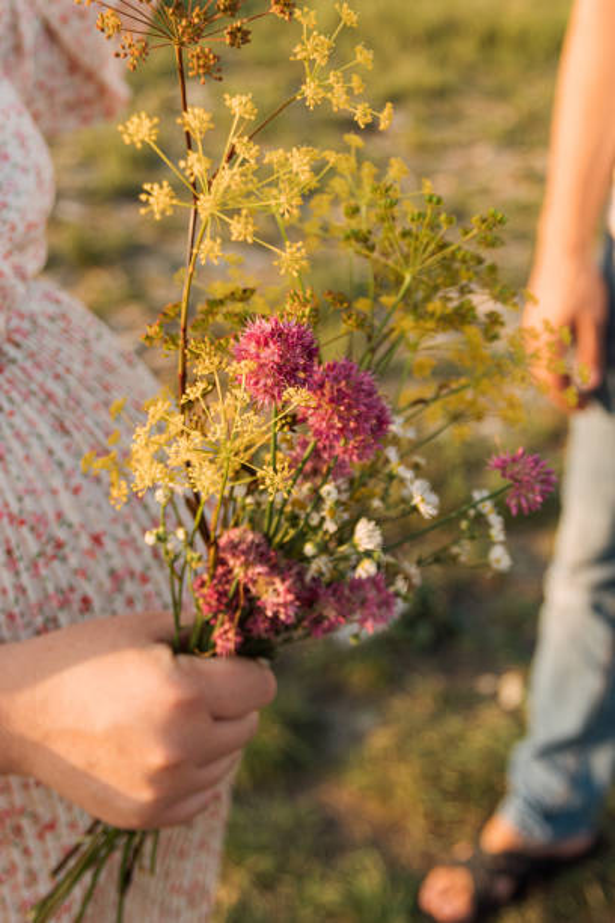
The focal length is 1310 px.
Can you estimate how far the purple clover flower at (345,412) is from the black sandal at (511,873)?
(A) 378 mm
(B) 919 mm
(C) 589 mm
(B)
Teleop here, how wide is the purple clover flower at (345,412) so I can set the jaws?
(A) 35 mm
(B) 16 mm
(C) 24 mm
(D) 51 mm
(D)
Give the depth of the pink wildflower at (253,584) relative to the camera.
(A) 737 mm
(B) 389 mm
(A)
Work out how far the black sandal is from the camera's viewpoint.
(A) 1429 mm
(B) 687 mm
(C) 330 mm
(A)
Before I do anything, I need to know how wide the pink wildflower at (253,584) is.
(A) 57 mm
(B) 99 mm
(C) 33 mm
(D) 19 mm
(A)
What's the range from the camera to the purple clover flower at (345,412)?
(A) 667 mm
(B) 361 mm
(A)
